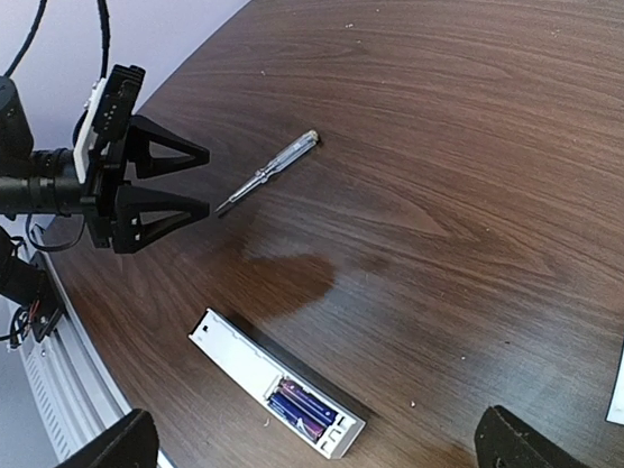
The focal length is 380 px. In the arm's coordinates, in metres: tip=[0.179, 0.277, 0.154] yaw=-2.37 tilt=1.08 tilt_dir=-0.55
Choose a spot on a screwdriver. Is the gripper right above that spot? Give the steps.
Screwdriver: at (308, 140)
Spot straight below the gripper: (420, 447)
Gap right in the picture ≈ -0.064 m
Gap up in the picture ≈ 0.278 m
Picture right, in the arm's axes = (cos(yaw), sin(yaw)) = (cos(-2.37), sin(-2.37)) = (-0.717, -0.697)
Picture up, in the arm's axes = (-sin(yaw), cos(yaw)) = (0.697, -0.717)
Move = gap right × picture right + gap up × picture up = -0.064 × (-0.717, -0.697) + 0.278 × (0.697, -0.717) = (0.240, -0.155) m
Target = tip + move = (0.179, 0.277) + (0.240, -0.155) = (0.419, 0.122) m
Distance to move = √(0.240² + (-0.155)²) = 0.286 m
Lined up (within 0.02 m)? 0.286 ≥ 0.02, so no
